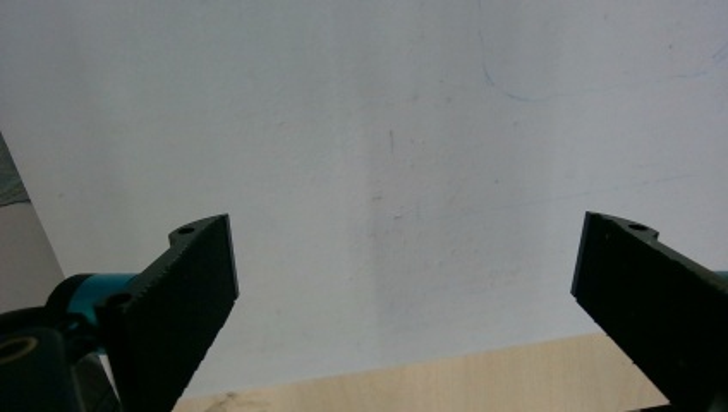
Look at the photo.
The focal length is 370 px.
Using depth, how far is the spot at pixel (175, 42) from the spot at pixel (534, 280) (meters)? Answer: 0.30 m
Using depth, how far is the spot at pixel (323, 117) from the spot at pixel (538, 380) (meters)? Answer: 0.30 m
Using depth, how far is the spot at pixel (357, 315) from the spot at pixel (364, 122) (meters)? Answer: 0.14 m
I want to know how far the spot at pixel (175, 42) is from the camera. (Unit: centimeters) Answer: 22 cm
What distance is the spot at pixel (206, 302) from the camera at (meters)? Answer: 0.09 m
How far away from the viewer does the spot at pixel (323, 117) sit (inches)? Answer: 9 in
